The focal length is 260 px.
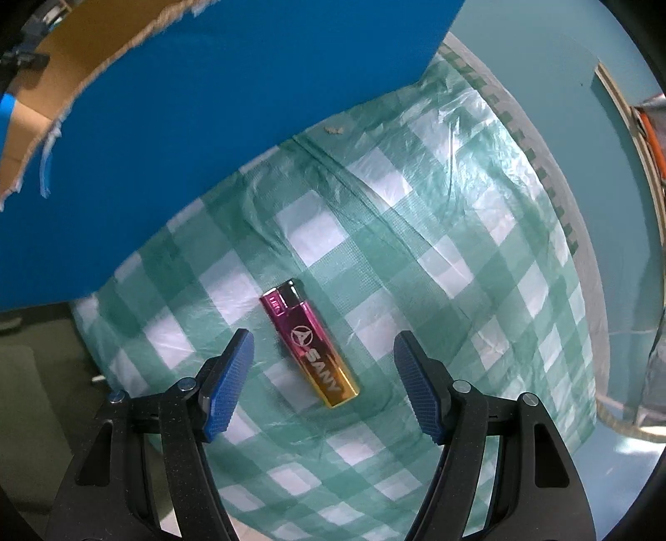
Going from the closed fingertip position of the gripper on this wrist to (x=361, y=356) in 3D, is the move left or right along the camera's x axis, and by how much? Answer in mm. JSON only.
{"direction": "right", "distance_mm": 22}

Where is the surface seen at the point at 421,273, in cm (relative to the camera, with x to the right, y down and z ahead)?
(6.0, 0.3, 14.7)

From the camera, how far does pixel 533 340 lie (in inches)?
5.86

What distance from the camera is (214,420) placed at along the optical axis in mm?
66

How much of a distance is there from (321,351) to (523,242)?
0.540 ft

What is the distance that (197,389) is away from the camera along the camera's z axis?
71 mm

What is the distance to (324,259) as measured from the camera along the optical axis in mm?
146

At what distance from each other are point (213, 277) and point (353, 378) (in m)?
0.10

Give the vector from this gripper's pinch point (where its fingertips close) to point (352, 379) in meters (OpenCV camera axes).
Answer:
(0.016, 0.028, 0.010)

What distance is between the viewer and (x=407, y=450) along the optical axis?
14.8 centimetres

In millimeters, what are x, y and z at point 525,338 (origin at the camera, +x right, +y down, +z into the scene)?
(158, 55, 149)

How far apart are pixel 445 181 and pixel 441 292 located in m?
0.07

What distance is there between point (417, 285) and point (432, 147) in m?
0.09

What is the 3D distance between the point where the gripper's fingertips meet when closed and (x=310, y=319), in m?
0.01

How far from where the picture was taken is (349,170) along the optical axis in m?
0.15

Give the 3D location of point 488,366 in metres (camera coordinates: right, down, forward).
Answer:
(0.121, 0.071, 0.149)

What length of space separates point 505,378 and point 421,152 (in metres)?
0.18

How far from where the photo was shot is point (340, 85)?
0.11m

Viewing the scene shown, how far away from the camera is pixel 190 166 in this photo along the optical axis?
10.7cm

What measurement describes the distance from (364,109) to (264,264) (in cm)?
12.0

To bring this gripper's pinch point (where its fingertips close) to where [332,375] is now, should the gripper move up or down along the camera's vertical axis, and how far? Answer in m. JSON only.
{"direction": "down", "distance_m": 0.023}

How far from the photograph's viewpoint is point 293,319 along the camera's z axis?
13.7cm
